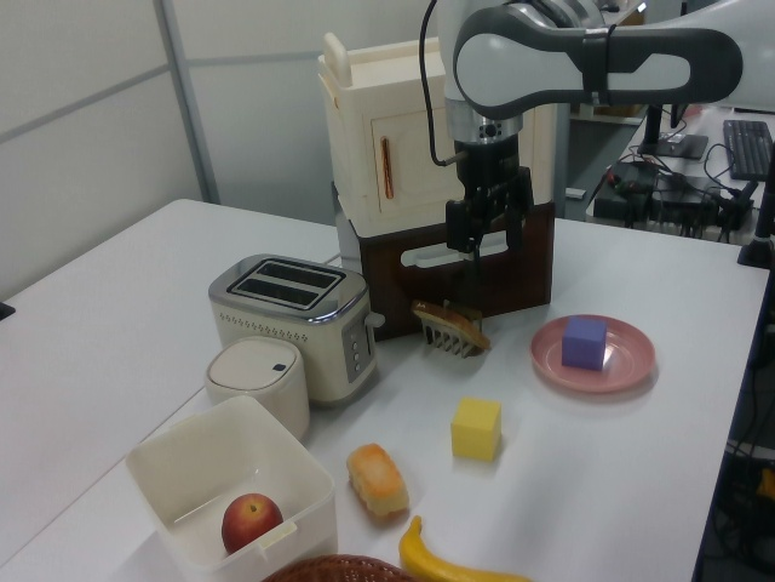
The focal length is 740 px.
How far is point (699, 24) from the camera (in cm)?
59.1
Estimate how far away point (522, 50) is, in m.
0.654
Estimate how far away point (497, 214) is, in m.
0.901
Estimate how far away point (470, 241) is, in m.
0.881
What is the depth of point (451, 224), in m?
0.868
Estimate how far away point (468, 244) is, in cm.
86.9
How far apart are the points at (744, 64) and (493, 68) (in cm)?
20.6
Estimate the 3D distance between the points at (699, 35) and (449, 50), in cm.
28.2
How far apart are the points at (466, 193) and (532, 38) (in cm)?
25.0
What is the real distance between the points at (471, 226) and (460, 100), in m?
0.153
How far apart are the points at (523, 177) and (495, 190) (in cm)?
6.1
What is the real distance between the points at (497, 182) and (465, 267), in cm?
11.3
